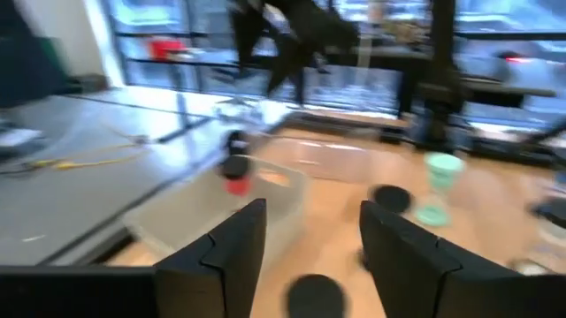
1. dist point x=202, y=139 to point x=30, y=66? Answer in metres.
3.05 metres
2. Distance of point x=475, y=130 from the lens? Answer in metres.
0.68 metres
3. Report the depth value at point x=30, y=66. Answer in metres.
3.90 metres
